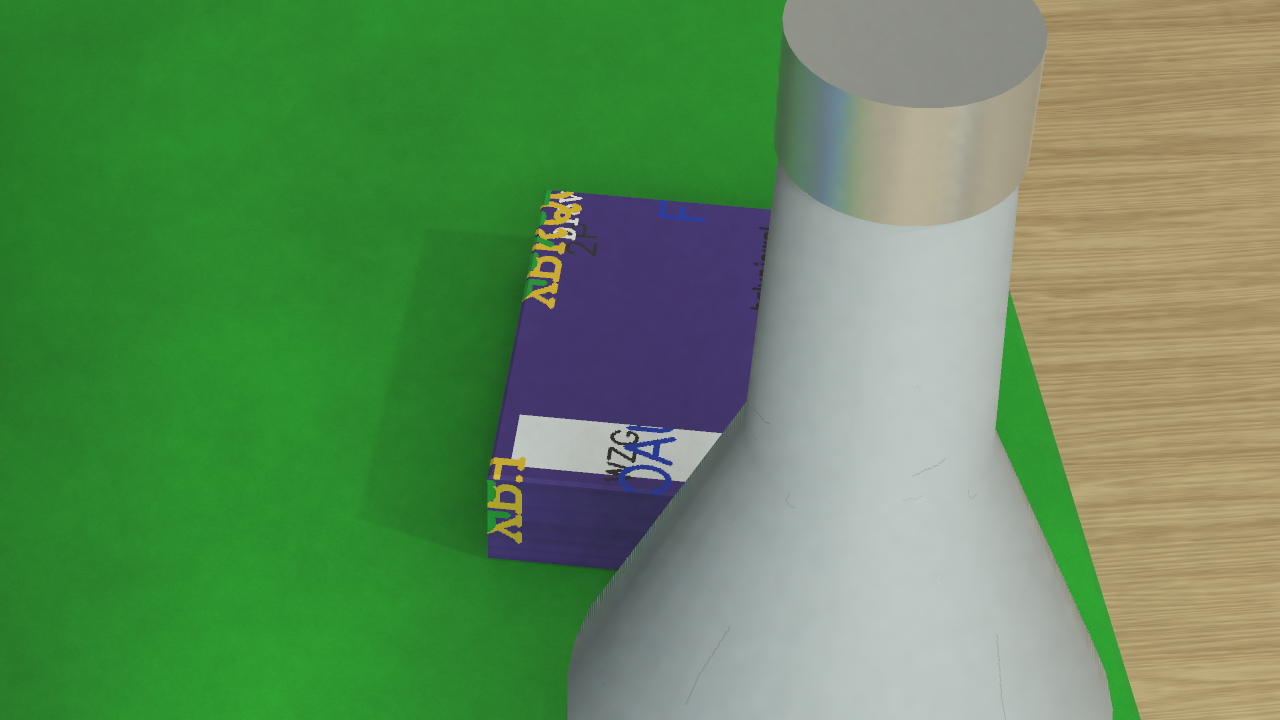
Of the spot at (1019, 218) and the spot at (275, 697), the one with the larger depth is the spot at (1019, 218).
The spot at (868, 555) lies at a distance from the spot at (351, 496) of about 13.5 in.
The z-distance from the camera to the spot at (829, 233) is 13.7 in.
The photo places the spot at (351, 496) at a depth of 27.7 in.
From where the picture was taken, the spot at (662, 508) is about 26.5 in away.
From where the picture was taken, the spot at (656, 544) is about 15.9 in away.
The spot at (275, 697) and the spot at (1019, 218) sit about 58.4 in from each other.
